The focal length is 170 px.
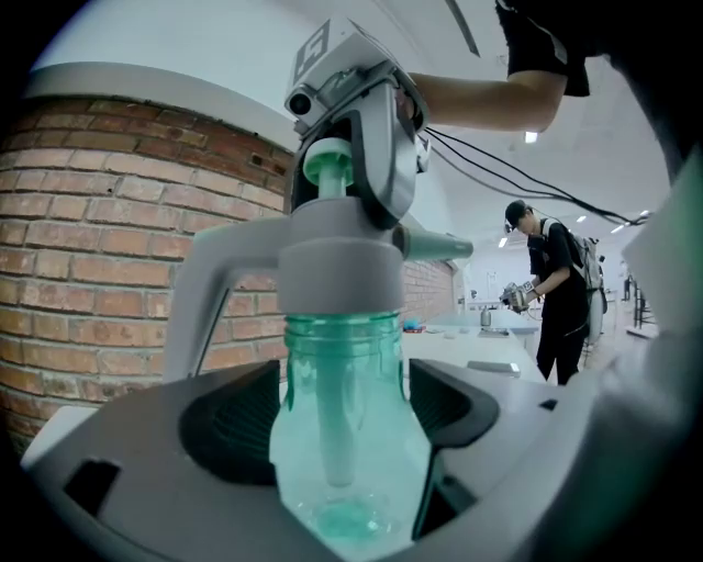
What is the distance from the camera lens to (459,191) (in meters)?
2.536

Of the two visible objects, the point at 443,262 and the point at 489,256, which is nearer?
the point at 443,262

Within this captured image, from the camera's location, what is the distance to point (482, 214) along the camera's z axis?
2535 millimetres

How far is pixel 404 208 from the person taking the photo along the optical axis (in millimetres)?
69

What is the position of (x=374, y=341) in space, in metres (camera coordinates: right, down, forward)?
(0.010, 0.024, 0.063)

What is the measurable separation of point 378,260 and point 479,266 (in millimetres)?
4006

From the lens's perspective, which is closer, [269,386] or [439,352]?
[269,386]

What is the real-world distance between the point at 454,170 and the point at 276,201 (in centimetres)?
321.5

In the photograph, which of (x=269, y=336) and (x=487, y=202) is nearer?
(x=269, y=336)

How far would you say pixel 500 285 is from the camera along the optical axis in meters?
2.743

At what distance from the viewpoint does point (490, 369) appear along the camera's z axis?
34.3cm

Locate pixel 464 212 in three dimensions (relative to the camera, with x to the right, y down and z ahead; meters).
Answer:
(2.243, -1.336, 2.724)

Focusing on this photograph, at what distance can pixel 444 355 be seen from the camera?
0.520 metres

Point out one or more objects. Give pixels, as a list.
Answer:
- bottle [344, 439]

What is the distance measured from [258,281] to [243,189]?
0.247 metres

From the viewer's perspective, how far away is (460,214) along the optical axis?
277.6 centimetres

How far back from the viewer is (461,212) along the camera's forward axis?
2.747 m

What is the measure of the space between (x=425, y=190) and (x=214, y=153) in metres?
1.483
